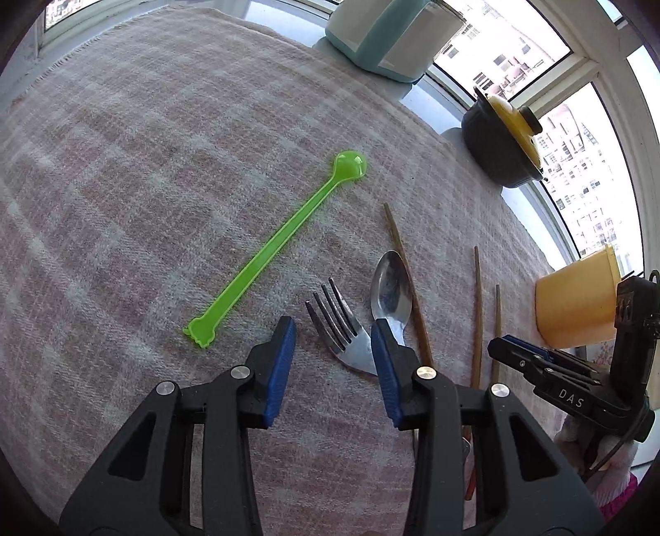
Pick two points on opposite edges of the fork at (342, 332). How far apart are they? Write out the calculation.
True size: about 2.2 cm
Opposite edges: (325, 344), (359, 322)
Size in the image = sqrt((359 - 325)^2 + (344 - 322)^2) = 40 px
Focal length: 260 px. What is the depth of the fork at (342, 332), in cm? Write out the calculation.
Distance from the camera = focal length * true size / size in the image = 260 * 2.2 / 40 = 14.3 cm
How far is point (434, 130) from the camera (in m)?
0.28
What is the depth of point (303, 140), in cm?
17.1
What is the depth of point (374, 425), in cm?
12.6
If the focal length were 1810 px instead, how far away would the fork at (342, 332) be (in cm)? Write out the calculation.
Distance from the camera = focal length * true size / size in the image = 1810 * 2.2 / 40 = 99.6 cm
